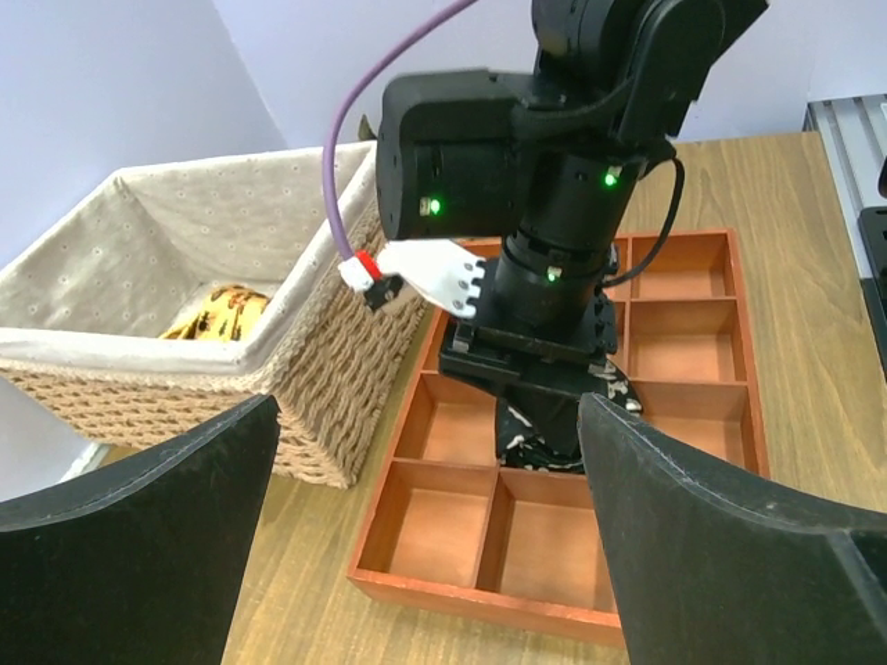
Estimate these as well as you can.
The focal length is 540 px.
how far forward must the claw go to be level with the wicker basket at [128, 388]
about 170 mm

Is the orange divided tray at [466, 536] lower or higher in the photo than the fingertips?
lower

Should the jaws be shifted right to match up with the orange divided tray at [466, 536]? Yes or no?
yes

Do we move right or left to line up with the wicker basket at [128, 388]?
left

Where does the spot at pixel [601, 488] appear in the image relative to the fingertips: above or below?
below

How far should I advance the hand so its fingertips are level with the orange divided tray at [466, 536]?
about 65 mm

